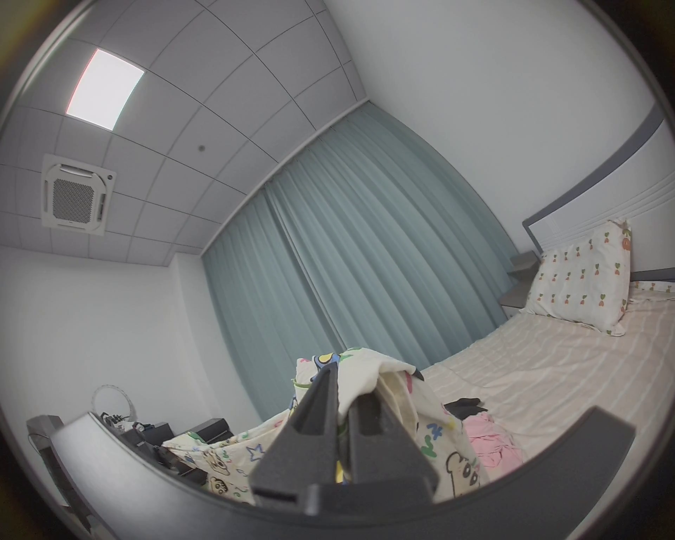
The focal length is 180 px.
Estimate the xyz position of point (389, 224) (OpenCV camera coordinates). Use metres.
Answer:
(0.445, -0.397, 1.500)

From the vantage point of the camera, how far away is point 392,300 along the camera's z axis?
144.6 cm

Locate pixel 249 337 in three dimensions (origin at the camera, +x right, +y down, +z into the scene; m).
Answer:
(-1.079, 0.822, 2.025)

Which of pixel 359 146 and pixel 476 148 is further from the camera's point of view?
pixel 359 146

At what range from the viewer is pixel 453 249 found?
1.290 metres

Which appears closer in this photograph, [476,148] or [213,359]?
[476,148]

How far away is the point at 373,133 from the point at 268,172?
1.331 m

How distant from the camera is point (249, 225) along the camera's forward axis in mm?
2169

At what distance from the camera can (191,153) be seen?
1286 mm

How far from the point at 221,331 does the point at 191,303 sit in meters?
0.575

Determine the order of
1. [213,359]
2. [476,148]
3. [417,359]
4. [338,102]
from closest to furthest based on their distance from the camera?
[476,148] < [417,359] < [338,102] < [213,359]

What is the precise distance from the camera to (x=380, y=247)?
59.62 inches

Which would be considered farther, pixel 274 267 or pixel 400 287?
pixel 274 267

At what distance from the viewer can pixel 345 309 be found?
158.3cm

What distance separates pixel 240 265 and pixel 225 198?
89.3 centimetres

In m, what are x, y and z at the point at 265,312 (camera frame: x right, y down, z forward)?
(-0.808, 0.471, 1.943)

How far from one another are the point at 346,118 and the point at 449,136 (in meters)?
1.281

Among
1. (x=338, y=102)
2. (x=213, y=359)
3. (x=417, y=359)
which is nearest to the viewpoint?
(x=417, y=359)

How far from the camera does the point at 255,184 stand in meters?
2.093

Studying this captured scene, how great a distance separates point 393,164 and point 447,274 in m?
1.100

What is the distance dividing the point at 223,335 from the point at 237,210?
1761 mm

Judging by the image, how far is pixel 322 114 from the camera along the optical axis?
1654mm

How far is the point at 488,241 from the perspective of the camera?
118.4cm
